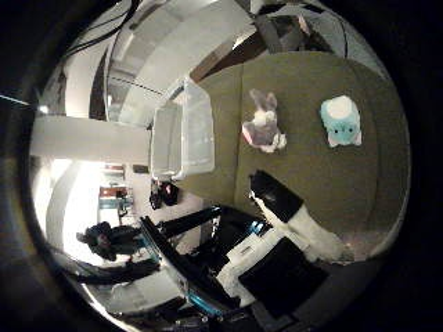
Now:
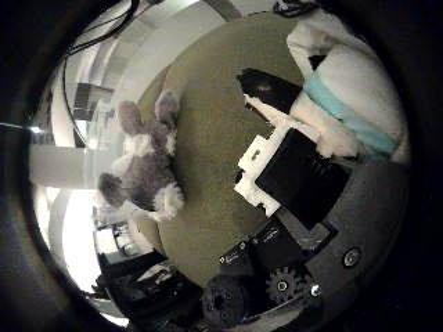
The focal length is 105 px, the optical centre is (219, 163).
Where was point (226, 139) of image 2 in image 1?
[302, 122]
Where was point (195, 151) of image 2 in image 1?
[289, 124]
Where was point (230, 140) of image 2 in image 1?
[304, 122]
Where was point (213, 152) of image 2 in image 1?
[298, 125]
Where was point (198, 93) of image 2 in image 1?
[287, 100]
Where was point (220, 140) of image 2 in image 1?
[300, 122]
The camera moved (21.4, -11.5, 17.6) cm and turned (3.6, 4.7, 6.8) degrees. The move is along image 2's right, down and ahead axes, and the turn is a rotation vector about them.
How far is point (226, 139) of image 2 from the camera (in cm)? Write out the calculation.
Match in image 1: (302, 122)
Lens distortion: too large to triangulate
Depth by eye: about 10.9 cm
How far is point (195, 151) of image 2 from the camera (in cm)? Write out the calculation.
Match in image 1: (289, 124)
Lens distortion: too large to triangulate
Depth by eye: about 13.1 cm
